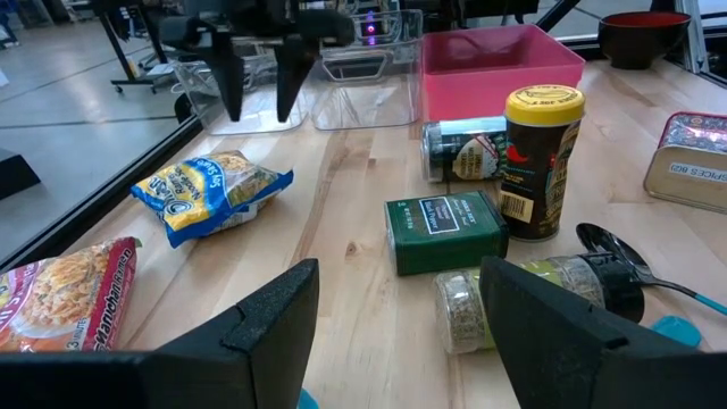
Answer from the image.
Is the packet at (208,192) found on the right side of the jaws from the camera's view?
no
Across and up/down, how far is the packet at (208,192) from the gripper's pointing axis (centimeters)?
left 15 / down 4
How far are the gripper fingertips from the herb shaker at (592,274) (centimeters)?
14
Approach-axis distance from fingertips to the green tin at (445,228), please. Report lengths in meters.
0.14
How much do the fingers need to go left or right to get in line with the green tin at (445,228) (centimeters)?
right 5
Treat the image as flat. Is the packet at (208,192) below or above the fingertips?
above
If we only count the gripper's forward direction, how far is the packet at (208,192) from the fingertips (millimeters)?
219
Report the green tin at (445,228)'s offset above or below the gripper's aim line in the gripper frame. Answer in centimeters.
down 5
